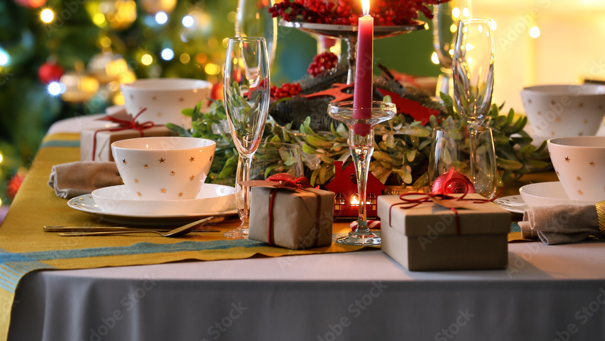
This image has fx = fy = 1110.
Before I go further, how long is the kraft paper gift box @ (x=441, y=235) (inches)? 5.4 in
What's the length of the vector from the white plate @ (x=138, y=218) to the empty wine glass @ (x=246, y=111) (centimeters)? 19.2 cm
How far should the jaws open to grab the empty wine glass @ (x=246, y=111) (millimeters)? 49 mm
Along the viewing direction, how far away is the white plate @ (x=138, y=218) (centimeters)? 136.9 cm
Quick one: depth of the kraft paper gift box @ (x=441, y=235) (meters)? 1.192 m
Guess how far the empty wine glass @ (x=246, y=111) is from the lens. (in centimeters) 133.2 cm
